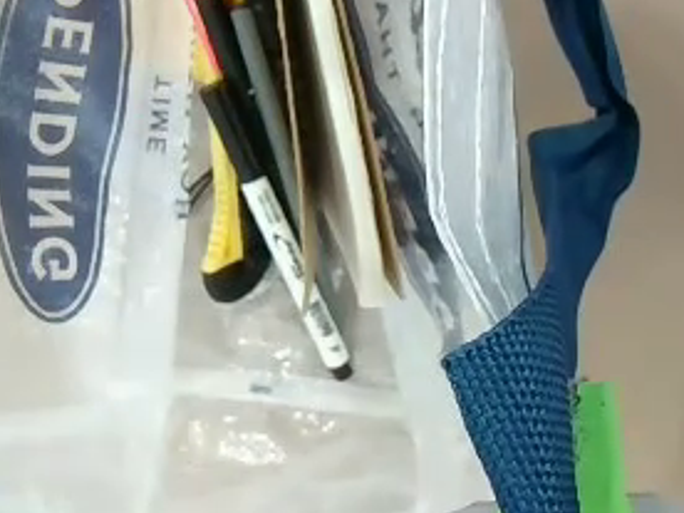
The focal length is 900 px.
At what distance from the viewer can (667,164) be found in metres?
0.336

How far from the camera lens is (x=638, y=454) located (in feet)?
1.165

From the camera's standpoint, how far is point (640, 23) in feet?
1.088

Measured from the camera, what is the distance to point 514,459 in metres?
0.105

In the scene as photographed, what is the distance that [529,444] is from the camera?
0.346 ft

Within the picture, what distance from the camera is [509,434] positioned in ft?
0.348

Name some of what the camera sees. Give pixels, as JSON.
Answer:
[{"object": "navy strap", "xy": [566, 199]}]

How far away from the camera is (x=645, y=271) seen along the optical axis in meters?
0.344
